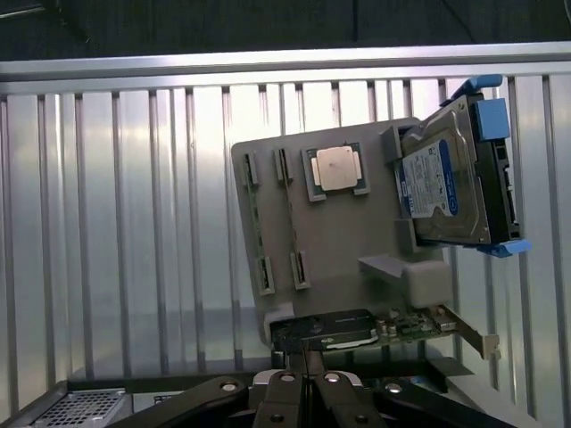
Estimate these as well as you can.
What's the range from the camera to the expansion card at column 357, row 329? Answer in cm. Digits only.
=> 30.3
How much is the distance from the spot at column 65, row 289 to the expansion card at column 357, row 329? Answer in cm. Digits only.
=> 30.2
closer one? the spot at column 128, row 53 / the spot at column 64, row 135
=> spot at column 64, row 135
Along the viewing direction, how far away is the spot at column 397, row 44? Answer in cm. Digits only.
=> 127.9
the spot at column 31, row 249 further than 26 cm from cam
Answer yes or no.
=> Yes.
